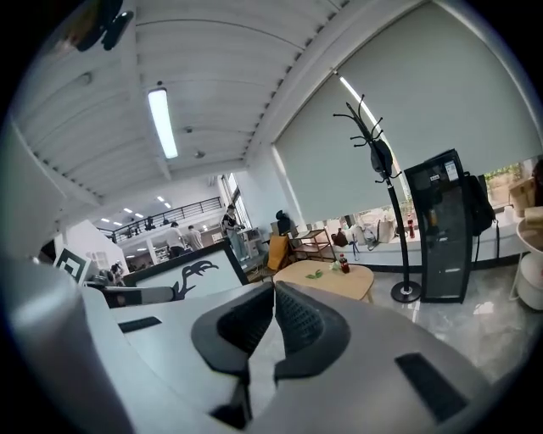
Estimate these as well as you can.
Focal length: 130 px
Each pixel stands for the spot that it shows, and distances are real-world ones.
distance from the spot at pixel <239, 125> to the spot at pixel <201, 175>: 5.1 ft
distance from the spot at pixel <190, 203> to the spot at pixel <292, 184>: 12.9 ft
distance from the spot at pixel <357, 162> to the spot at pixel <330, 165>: 1.4 ft
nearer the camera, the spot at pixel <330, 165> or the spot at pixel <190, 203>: the spot at pixel <330, 165>
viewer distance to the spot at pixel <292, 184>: 8.3 ft
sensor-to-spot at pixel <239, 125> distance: 7.0 ft
